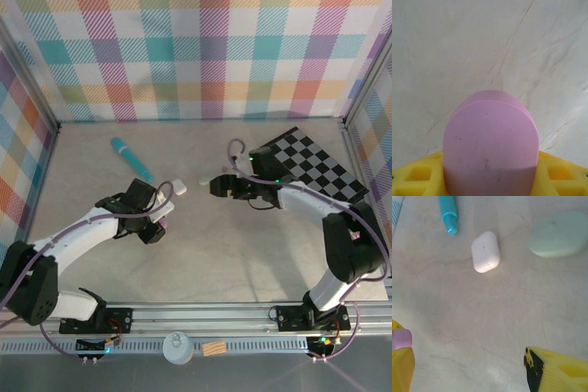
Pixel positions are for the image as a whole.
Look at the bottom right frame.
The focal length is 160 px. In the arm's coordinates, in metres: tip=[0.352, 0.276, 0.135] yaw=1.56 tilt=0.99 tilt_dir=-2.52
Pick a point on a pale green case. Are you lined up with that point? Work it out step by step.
Pale green case: pixel (559, 234)
Spot straight below the gripper: (541, 347)
Error right in the picture ≈ 0.042 m
Error up in the picture ≈ 0.108 m
Picture right, in the arm's axes = (cos(yaw), sin(yaw)) = (cos(1.56), sin(1.56)) = (0.011, 1.000)
Picture up, in the arm's axes = (-sin(yaw), cos(yaw)) = (-1.000, 0.011)
Move = error right × picture right + error up × picture up = 0.042 × (0.011, 1.000) + 0.108 × (-1.000, 0.011) = (-0.108, 0.043) m
New position = tip + move = (0.352, 0.276) + (-0.108, 0.043) = (0.244, 0.319) m
Distance to move = √((-0.108)² + 0.043²) = 0.116 m
Lined up (within 0.02 m)? 0.116 ≥ 0.02, so no
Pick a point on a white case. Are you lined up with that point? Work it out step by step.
White case: pixel (485, 252)
Spot straight below the gripper: (541, 347)
Error right in the picture ≈ -0.052 m
Error up in the picture ≈ 0.130 m
Picture right, in the arm's axes = (cos(yaw), sin(yaw)) = (cos(1.56), sin(1.56)) = (0.011, 1.000)
Picture up, in the arm's axes = (-sin(yaw), cos(yaw)) = (-1.000, 0.011)
Move = error right × picture right + error up × picture up = -0.052 × (0.011, 1.000) + 0.130 × (-1.000, 0.011) = (-0.131, -0.051) m
New position = tip + move = (0.352, 0.276) + (-0.131, -0.051) = (0.221, 0.225) m
Distance to move = √((-0.131)² + (-0.051)²) = 0.141 m
Lined up (within 0.02 m)? 0.141 ≥ 0.02, so no
